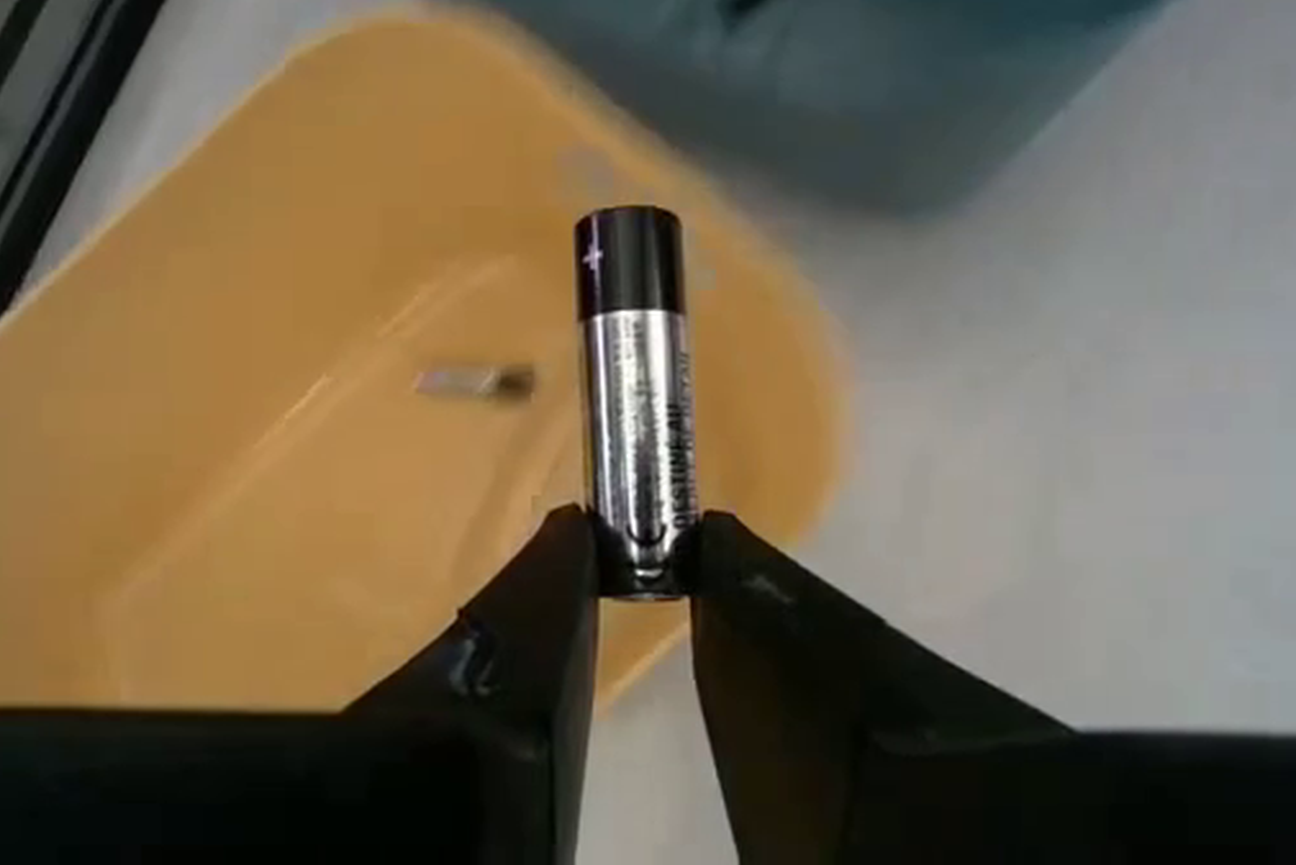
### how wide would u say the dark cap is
1.3 centimeters

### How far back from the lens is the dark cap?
10.4 centimeters

